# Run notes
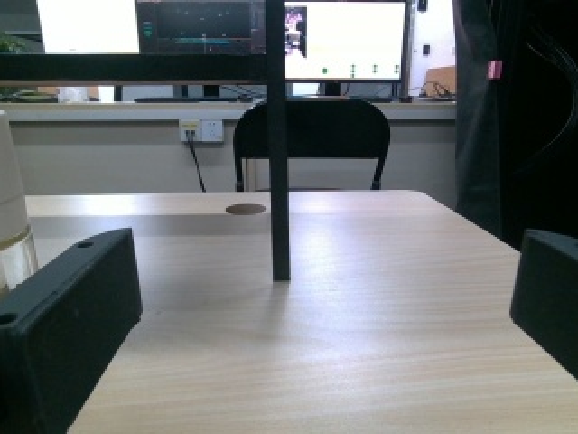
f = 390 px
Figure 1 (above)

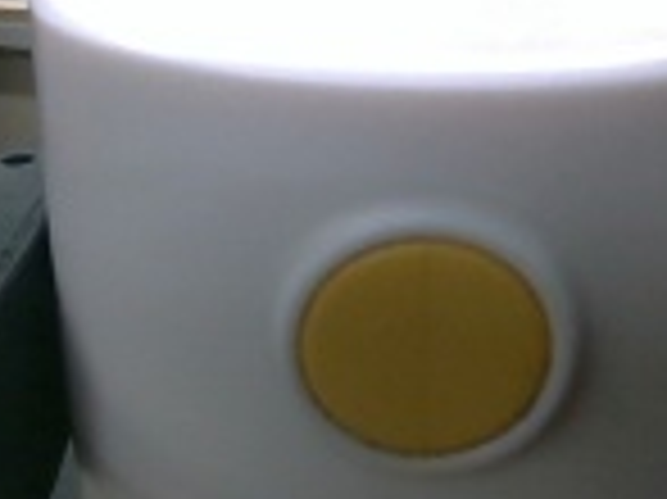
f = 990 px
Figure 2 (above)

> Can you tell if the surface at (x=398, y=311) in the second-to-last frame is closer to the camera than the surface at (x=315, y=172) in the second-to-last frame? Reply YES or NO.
YES
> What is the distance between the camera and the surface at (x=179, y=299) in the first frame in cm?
It's roughly 23.8 centimeters from the lens.
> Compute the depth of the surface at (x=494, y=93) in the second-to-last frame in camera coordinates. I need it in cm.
121.3 centimeters from the camera.
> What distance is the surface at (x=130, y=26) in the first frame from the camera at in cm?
Its depth is about 340.5 centimeters.
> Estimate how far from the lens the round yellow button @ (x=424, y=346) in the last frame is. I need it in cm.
That's 6.4 centimeters.
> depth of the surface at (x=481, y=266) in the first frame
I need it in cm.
Roughly 28.7 centimeters from the viewpoint.
